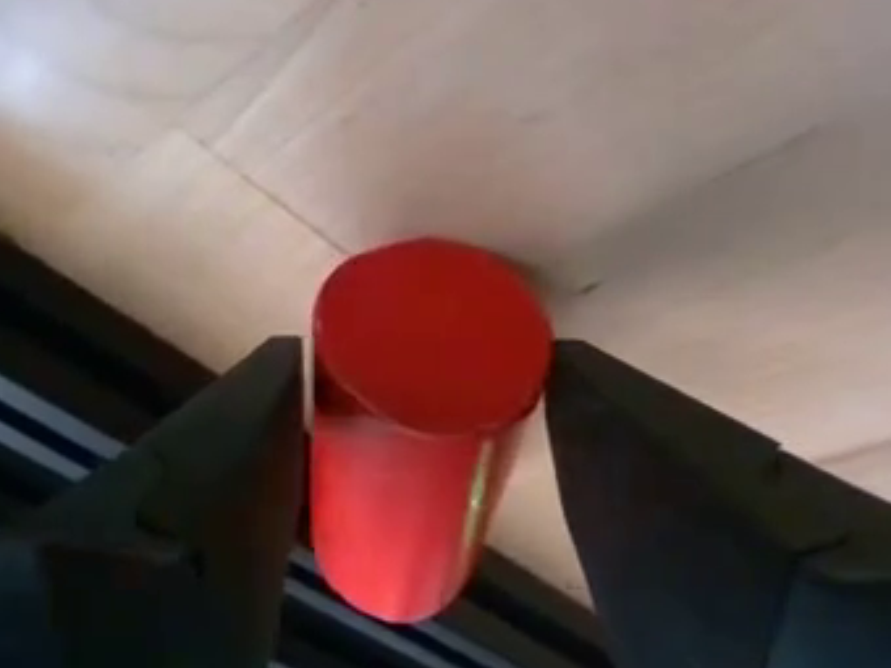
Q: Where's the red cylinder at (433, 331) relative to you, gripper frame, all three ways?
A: Right by 0.4 centimetres, up by 0.9 centimetres, back by 0.4 centimetres
